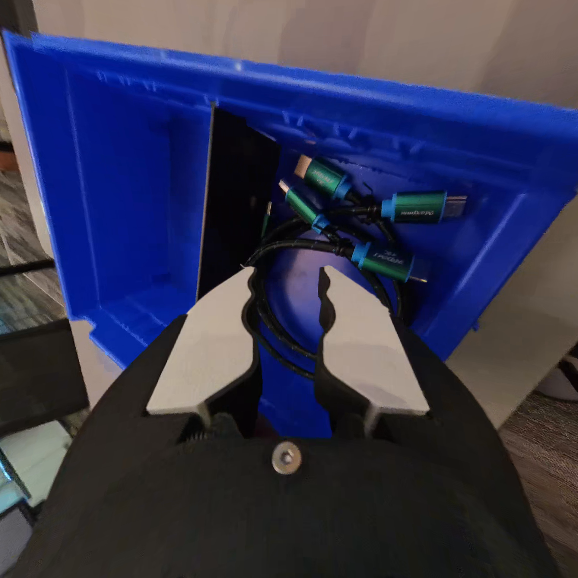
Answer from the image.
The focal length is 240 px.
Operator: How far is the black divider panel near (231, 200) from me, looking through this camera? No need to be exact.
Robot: ~153 mm
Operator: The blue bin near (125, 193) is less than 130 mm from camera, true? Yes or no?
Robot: no
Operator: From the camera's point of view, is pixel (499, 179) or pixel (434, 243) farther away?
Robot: pixel (434, 243)
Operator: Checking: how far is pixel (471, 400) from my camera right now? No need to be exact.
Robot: ~63 mm
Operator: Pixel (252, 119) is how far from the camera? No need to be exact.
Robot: ~128 mm
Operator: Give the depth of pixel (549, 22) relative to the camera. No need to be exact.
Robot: ~107 mm
